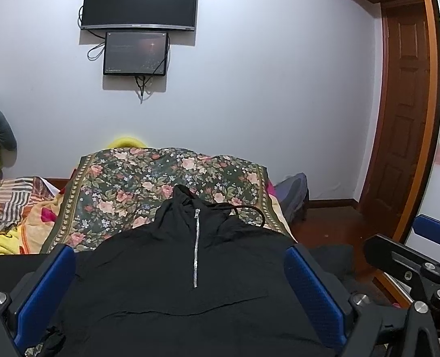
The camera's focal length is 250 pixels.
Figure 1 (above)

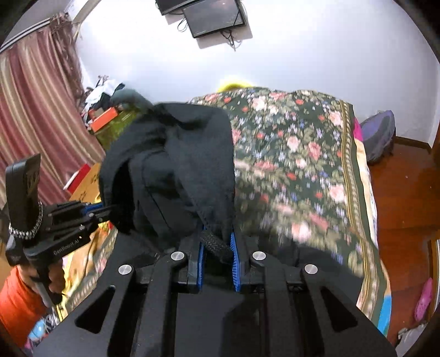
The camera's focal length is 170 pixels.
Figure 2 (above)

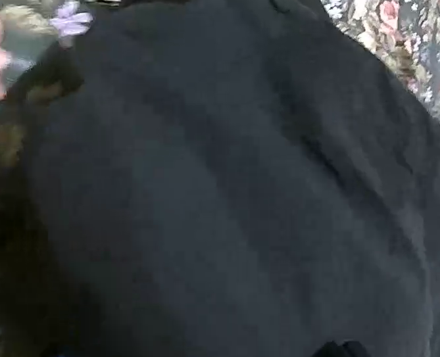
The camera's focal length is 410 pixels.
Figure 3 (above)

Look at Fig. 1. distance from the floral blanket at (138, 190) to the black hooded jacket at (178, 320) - 52.5 centimeters
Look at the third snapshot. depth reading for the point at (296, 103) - 12.0 centimeters
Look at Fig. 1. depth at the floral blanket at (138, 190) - 78.0 centimeters
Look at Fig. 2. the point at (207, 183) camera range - 11.1 centimeters
